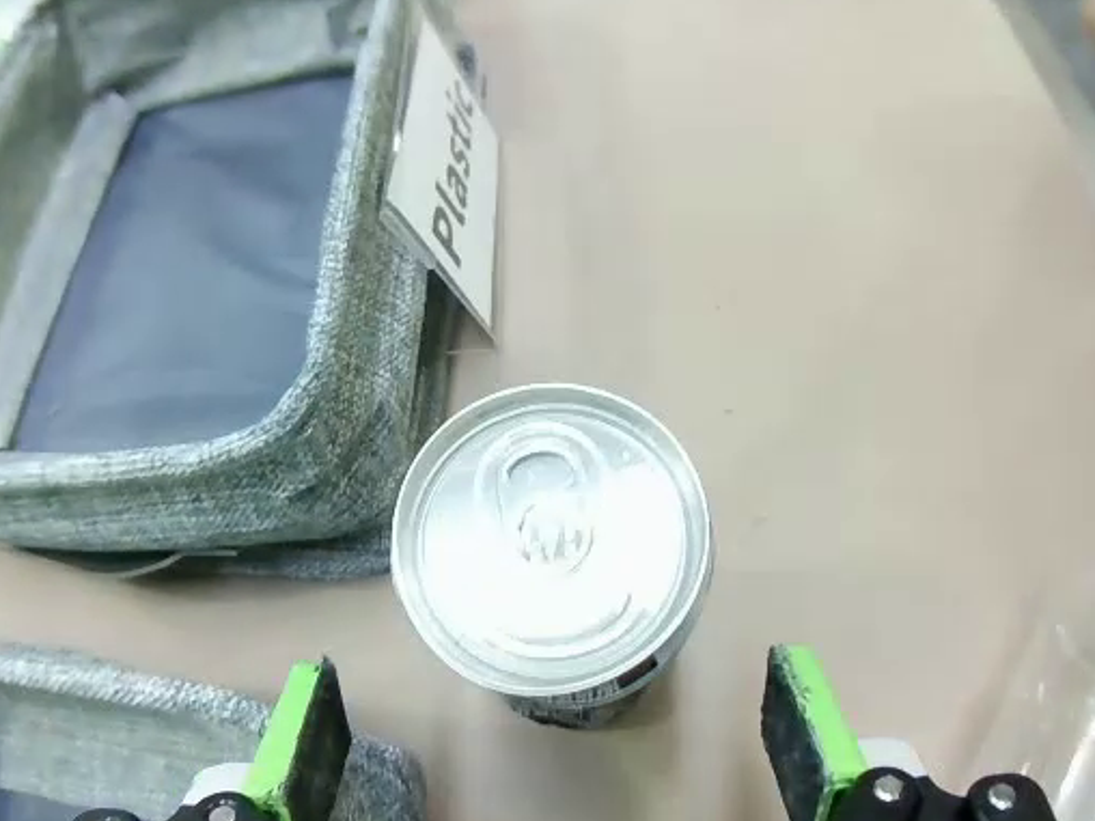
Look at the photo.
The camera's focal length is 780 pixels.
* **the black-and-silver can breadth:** 6 centimetres
